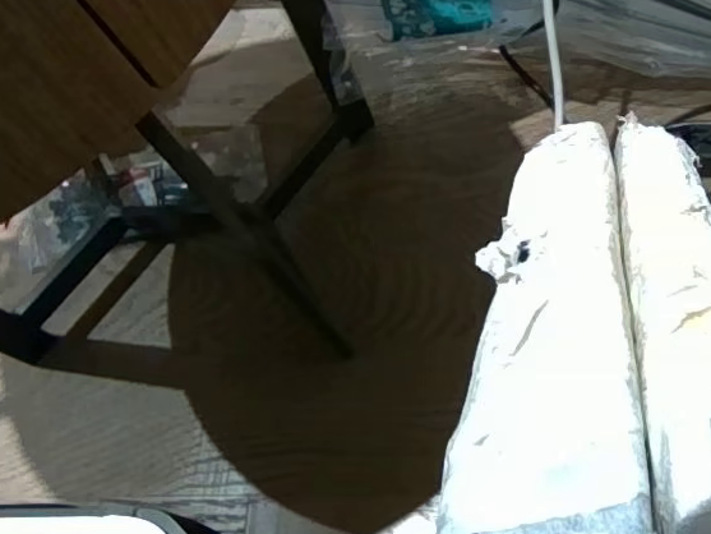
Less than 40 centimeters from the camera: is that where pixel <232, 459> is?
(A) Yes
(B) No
B

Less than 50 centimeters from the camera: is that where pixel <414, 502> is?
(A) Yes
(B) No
B

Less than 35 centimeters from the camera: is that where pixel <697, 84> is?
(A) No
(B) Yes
A

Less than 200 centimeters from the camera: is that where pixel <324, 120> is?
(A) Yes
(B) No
A

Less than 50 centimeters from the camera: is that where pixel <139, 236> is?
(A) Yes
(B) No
B

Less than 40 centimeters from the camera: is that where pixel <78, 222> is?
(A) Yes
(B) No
B

